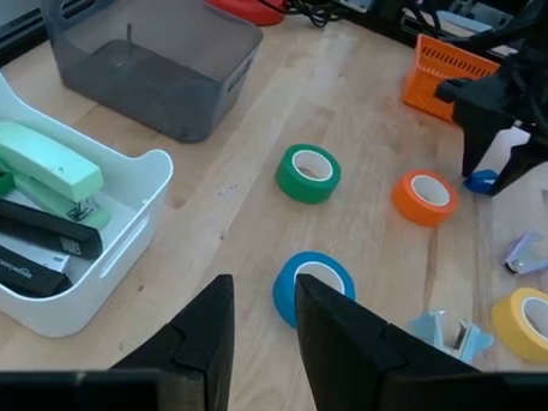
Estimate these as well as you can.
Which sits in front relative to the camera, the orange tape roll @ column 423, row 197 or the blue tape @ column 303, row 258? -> The blue tape is in front.
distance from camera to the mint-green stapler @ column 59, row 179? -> 27.1 centimeters, roughly.
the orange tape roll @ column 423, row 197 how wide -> Best guess: 5.9 centimeters.
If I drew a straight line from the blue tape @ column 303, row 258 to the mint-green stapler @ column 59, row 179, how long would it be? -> Looks like 19.5 centimeters.
